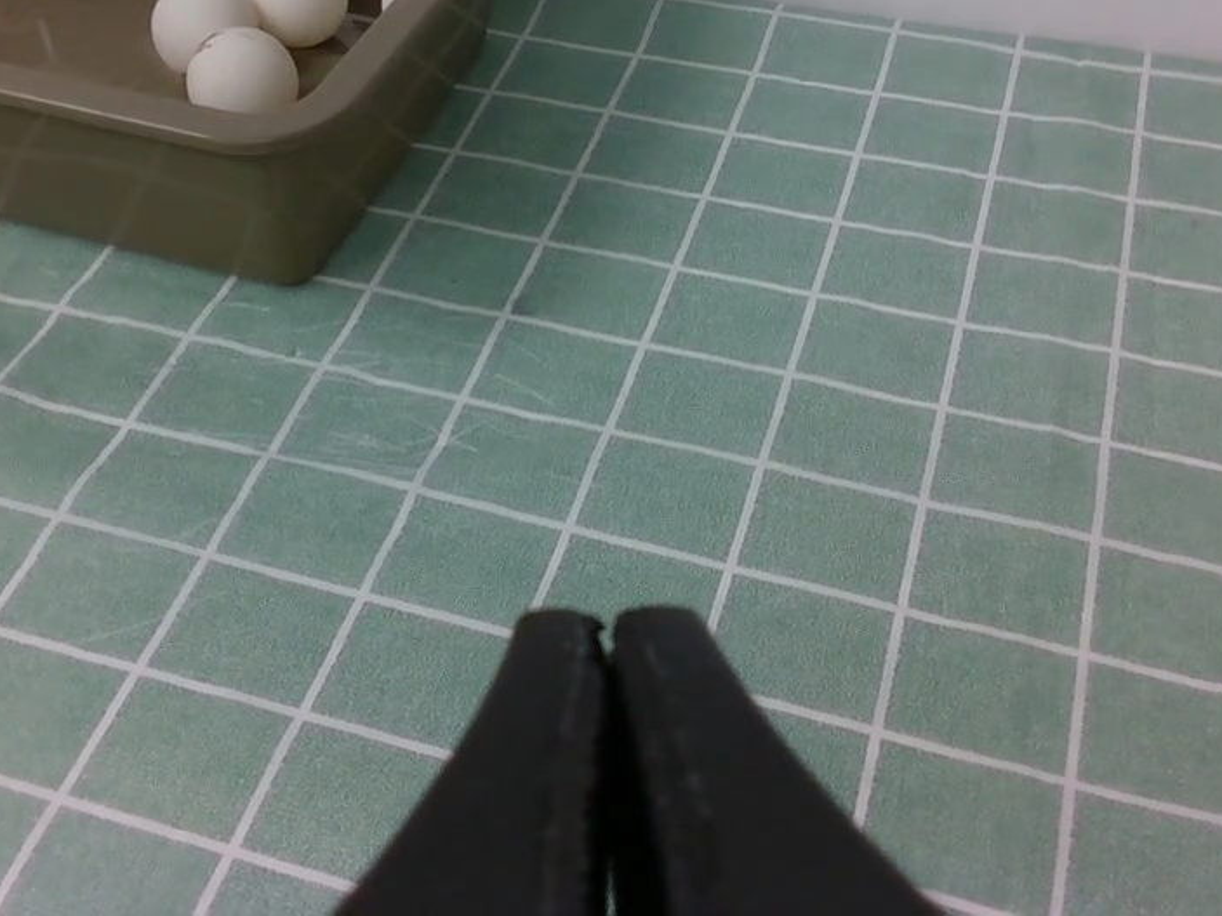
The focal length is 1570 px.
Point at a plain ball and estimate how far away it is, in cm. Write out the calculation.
Position in the image: (239, 70)
Edges: (186, 70), (296, 70)
Apparent size = 296 - 186 = 110 px
True size ≈ 3.9 cm
Depth = focal length × true size / apparent size = 1570 × 3.9 / 110 = 55.7 cm
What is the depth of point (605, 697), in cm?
10.0
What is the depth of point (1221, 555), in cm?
44.1
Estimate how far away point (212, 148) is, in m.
0.457
